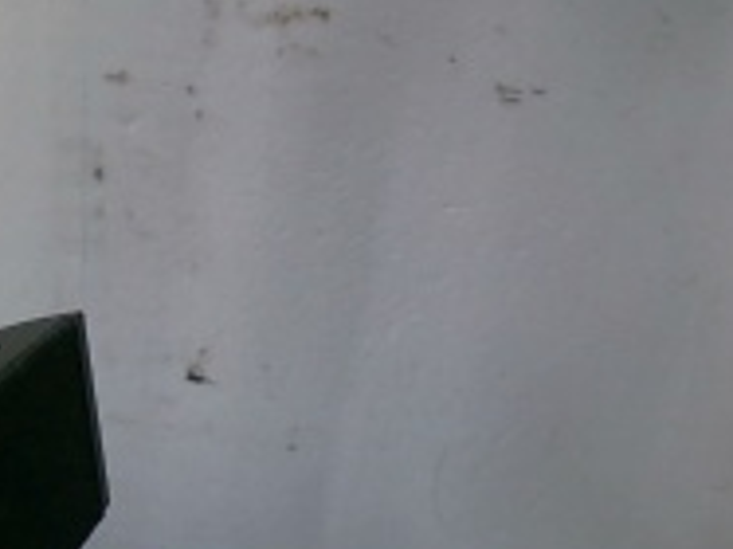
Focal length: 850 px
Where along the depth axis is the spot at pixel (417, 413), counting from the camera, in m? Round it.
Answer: 0.30 m
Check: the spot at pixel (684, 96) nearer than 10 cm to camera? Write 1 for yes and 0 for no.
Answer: 0
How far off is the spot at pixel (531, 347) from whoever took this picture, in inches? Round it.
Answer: 12 in
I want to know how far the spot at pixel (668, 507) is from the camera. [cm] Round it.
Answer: 31 cm
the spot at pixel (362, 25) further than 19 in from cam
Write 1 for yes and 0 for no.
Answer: 0
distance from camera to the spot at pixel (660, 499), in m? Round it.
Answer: 0.31 m
